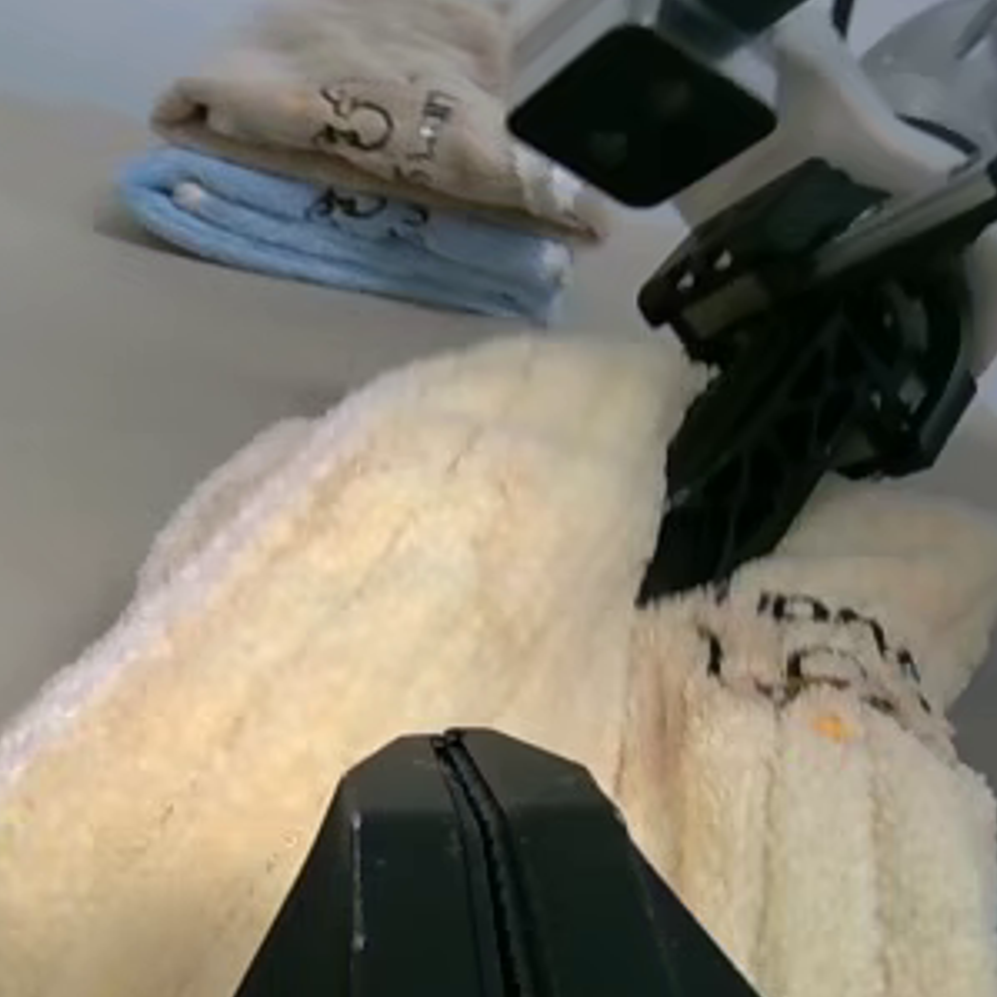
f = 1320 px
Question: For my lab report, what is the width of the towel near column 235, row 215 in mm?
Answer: 29

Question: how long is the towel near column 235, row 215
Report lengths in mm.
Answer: 152

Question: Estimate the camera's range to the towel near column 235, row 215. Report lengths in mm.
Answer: 442

